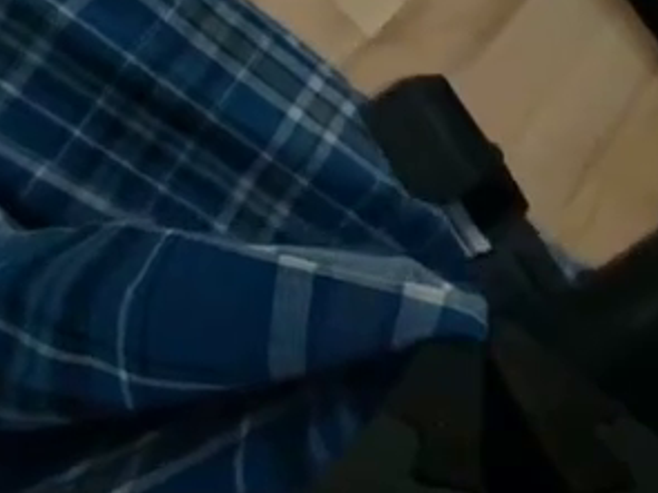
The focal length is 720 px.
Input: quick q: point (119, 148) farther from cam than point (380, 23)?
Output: no
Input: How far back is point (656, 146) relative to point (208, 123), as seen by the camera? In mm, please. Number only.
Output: 113
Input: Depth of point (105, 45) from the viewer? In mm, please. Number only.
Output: 291
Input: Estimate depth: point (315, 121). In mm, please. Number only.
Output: 325
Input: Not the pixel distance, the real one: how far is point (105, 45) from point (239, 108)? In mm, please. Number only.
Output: 57
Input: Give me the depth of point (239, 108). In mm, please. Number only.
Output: 313
